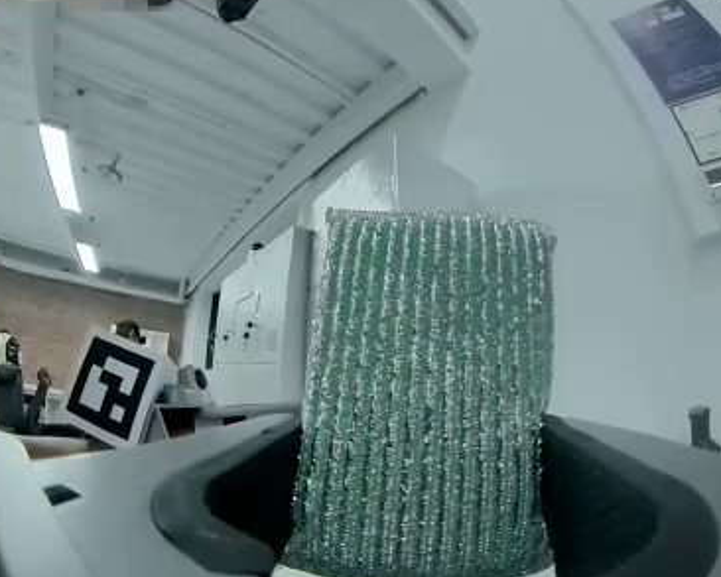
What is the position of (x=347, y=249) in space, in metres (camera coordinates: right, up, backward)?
(-0.005, 0.015, -0.115)

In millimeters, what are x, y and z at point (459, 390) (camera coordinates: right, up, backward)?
(33, -35, -95)

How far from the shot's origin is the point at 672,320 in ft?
1.51

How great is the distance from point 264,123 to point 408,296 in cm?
210.9

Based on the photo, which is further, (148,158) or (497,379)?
(148,158)

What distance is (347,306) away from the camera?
0.360ft

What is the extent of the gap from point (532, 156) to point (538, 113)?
0.18m

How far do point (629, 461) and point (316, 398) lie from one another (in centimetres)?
9.9

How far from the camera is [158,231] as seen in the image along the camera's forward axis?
3113mm

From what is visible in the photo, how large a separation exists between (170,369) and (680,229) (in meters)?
0.95

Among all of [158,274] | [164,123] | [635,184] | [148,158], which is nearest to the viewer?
[635,184]

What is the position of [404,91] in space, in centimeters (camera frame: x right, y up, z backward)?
(19.5, 100.9, -133.1)

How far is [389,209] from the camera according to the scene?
26.09 inches

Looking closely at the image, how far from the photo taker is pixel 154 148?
1.93 metres

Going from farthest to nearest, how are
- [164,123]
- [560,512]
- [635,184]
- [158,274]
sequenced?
[158,274] > [164,123] > [635,184] > [560,512]

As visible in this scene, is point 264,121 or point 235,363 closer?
point 235,363

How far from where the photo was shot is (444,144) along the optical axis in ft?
3.71

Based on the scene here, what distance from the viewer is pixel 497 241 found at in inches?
4.09

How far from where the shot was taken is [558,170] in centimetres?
73.6

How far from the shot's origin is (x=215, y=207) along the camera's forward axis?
8.966ft

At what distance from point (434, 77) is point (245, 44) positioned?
100.1cm

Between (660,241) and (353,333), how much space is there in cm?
83.6

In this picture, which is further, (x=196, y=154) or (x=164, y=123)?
(x=196, y=154)
